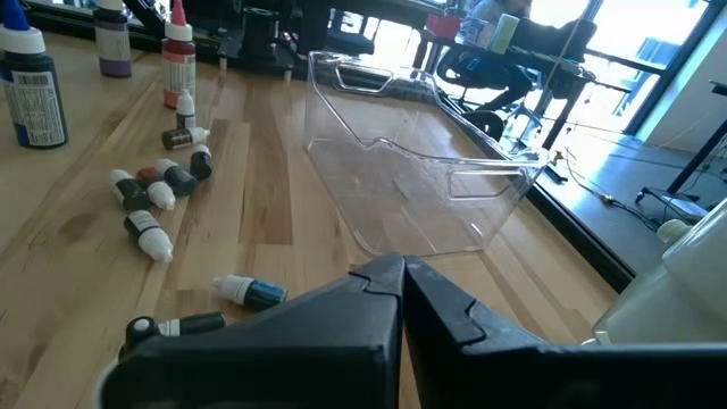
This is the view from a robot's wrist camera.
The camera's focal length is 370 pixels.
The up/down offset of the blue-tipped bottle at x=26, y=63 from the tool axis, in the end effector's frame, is 5.9 cm up.
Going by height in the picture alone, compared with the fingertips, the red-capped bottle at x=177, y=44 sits higher.
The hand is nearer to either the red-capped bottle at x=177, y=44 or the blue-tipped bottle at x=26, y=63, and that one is the blue-tipped bottle.
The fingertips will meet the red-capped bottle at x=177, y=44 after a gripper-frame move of 23.0 cm left, 8.0 cm up and 35.4 cm forward.
